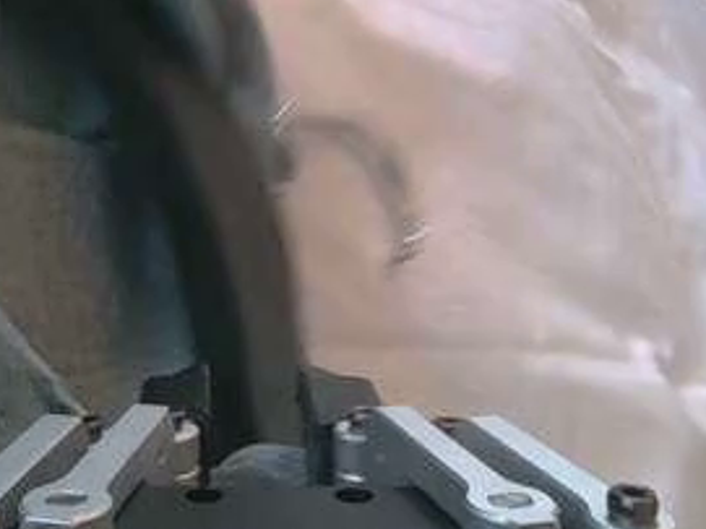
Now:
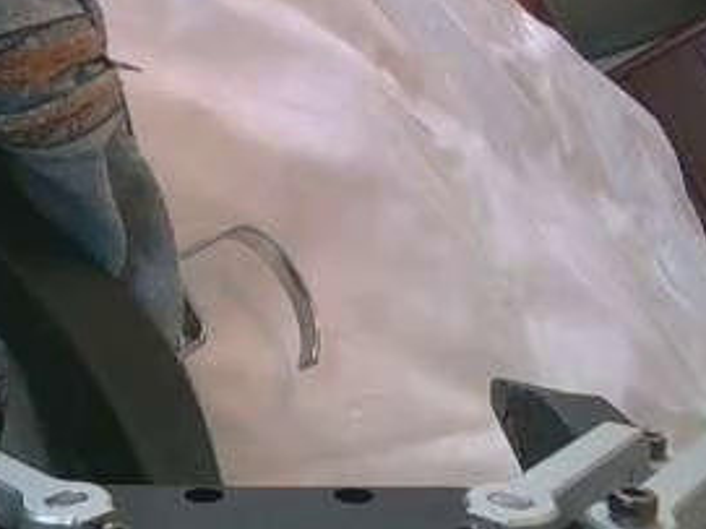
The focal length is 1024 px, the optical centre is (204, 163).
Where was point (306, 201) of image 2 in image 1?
[440, 104]
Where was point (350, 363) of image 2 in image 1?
[460, 261]
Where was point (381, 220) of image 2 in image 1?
[528, 137]
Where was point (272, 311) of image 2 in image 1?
[372, 197]
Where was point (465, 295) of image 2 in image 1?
[617, 230]
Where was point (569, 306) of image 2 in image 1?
out of view
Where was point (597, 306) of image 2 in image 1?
out of view
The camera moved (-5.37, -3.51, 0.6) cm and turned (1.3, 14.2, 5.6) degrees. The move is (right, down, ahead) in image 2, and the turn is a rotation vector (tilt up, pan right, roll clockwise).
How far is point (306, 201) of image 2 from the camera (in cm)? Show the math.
Same point in image 1: (440, 104)
Lens distortion: small
Without the rotation = (440, 104) rotated by (-1.3, -14.2, -5.6) degrees = (177, 119)
Disparity in x = 177 − 306 = -129 px
Pixels from centre = 177 − 204 = -27 px
Depth = (focal length × move right − pixels from centre × move ahead) / disparity = (1024 × (-5.37) − (-27) × 0.6) / (-129) = (-5498.88 − (-16.2)) / (-129) = -5482.68 / (-129) = 42.5 cm
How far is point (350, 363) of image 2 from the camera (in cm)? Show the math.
Same point in image 1: (460, 261)
Lens distortion: small
Without the rotation = (460, 261) rotated by (-1.3, -14.2, -5.6) degrees = (211, 269)
Disparity in x = 211 − 350 = -139 px
Pixels from centre = 211 − 204 = 7 px
Depth = (focal length × move right − pixels from centre × move ahead) / disparity = (1024 × (-5.37) − 7 × 0.6) / (-139) = (-5498.88 − 4.2) / (-139) = -5503.08 / (-139) = 39.6 cm
